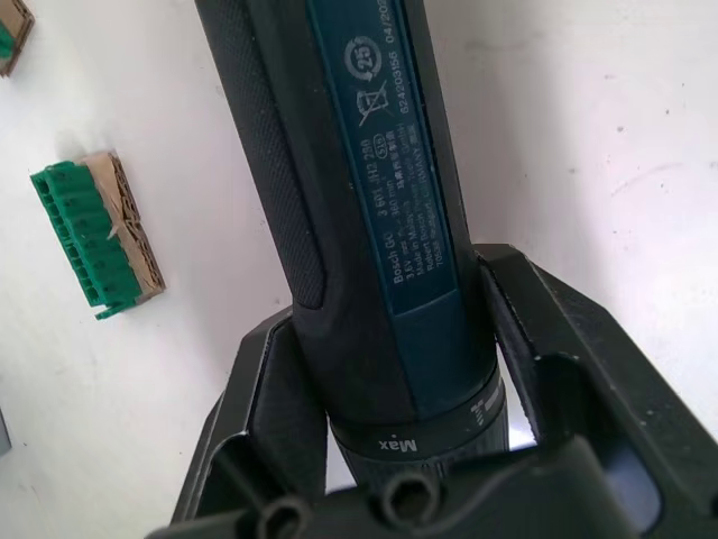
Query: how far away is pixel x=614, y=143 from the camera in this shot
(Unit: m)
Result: I'd say 0.092 m.
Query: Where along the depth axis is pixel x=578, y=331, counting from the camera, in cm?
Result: Looks like 6.2 cm.
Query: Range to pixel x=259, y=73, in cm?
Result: I'd estimate 6.1 cm.
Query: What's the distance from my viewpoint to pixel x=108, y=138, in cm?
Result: Depth: 14.9 cm.
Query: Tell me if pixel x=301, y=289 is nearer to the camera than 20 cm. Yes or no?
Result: yes
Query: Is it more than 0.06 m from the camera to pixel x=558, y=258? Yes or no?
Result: yes
